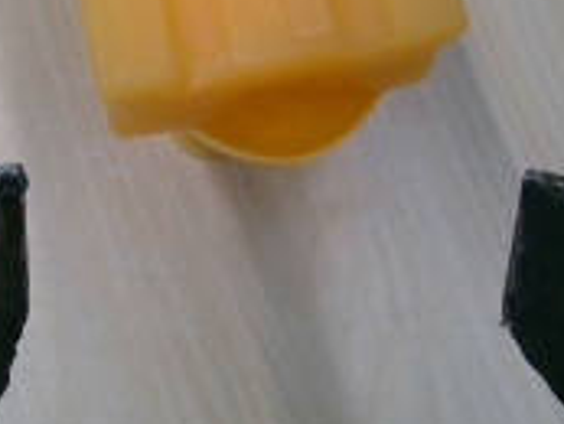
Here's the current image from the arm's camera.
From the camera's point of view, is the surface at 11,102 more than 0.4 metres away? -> No
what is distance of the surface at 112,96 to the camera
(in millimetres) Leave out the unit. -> 125
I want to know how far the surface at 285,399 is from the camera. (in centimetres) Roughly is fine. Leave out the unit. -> 20
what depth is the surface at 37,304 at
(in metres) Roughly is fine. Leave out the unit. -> 0.20
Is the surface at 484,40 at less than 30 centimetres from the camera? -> Yes
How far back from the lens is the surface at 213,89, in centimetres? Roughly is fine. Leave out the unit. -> 13
